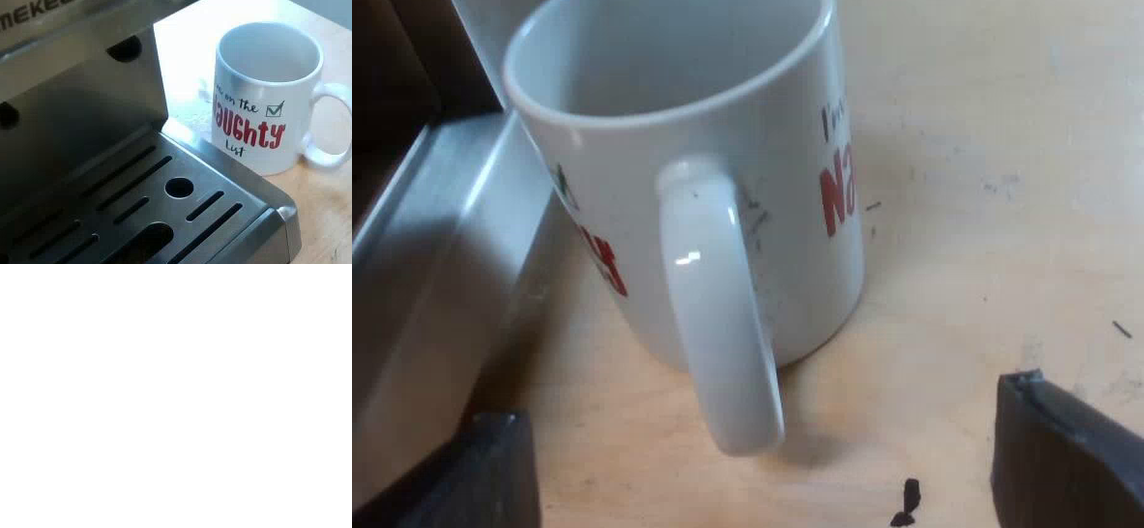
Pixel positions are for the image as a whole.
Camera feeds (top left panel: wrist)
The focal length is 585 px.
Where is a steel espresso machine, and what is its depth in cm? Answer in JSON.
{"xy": [26, 57], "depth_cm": 17.0}
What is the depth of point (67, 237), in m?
0.347
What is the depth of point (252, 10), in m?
0.644
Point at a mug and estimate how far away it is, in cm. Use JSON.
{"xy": [263, 97], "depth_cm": 41.2}
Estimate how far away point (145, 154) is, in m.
0.398
